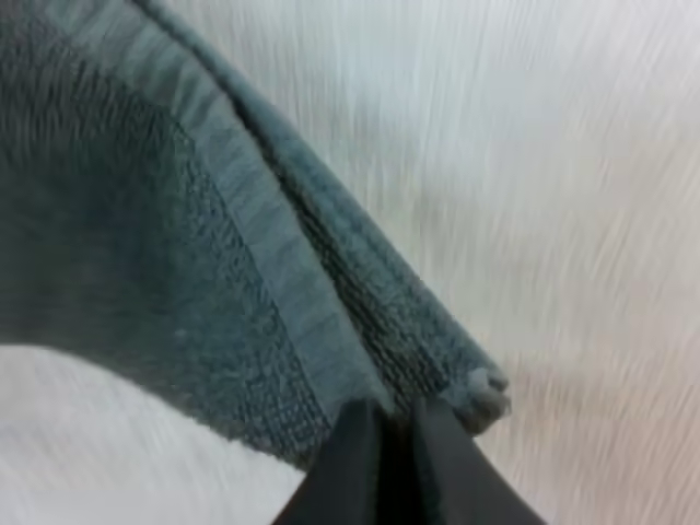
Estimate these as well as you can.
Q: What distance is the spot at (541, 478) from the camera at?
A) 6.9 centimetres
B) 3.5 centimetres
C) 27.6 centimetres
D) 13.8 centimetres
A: C)
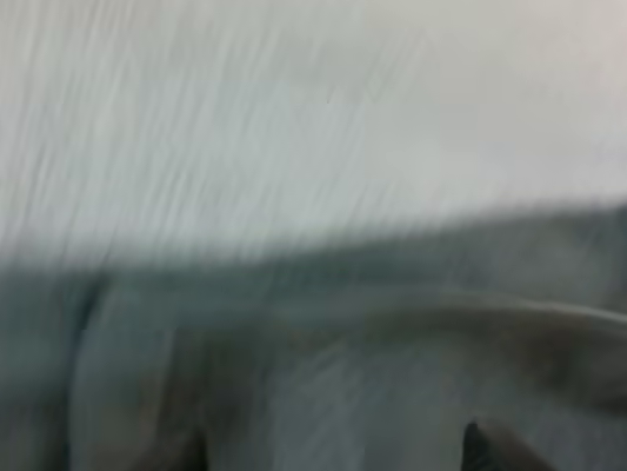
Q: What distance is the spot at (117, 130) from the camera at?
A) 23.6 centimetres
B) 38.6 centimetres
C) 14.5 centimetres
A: C)
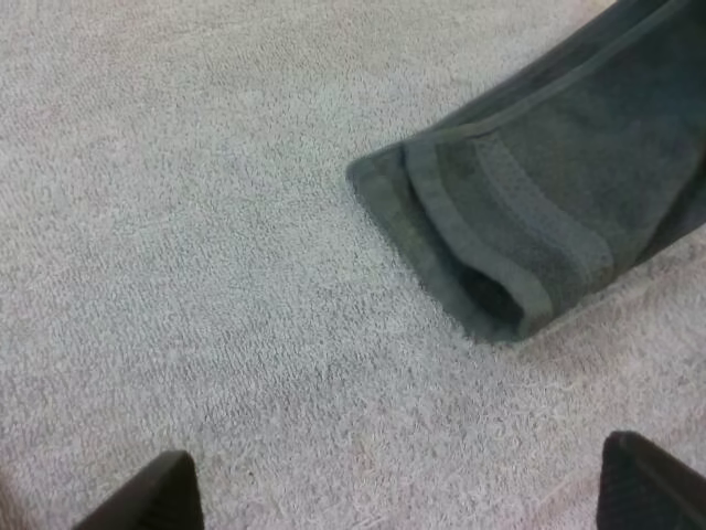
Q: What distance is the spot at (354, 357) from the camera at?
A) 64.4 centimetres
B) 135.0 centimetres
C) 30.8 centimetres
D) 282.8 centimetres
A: C)
